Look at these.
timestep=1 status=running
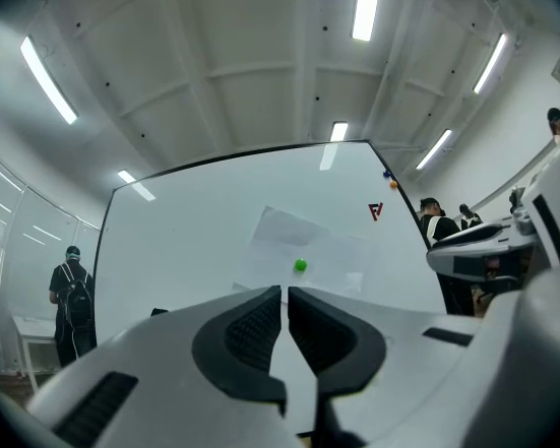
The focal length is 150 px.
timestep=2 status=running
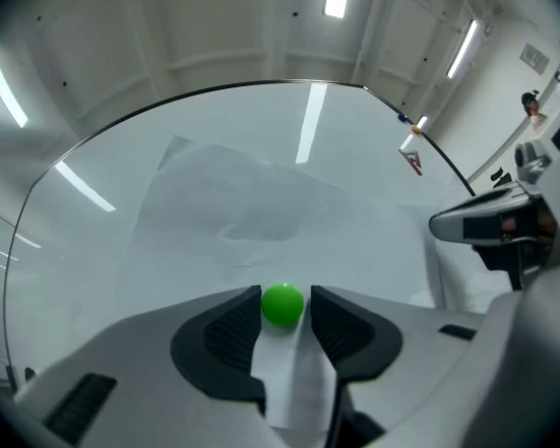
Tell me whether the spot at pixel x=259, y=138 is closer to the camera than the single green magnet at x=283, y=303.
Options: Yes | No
No
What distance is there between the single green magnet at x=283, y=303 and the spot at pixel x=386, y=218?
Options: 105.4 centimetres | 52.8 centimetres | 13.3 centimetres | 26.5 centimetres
13.3 centimetres
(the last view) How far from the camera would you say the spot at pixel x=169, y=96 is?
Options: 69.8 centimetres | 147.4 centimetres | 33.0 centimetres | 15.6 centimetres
147.4 centimetres
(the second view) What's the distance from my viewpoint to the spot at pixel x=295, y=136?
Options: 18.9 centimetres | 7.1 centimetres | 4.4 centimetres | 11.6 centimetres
18.9 centimetres
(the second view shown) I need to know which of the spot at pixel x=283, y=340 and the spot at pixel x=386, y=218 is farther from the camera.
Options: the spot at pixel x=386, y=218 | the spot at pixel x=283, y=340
the spot at pixel x=386, y=218
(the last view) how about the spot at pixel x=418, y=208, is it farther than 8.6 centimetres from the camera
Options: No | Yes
Yes
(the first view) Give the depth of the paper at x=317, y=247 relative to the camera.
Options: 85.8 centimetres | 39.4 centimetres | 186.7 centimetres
39.4 centimetres
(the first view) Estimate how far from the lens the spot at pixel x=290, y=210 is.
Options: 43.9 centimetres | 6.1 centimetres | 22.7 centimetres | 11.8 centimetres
43.9 centimetres
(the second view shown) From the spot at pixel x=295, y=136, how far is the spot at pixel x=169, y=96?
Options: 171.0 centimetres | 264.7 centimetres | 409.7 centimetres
264.7 centimetres
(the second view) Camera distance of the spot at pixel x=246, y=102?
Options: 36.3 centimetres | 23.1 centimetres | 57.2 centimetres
23.1 centimetres
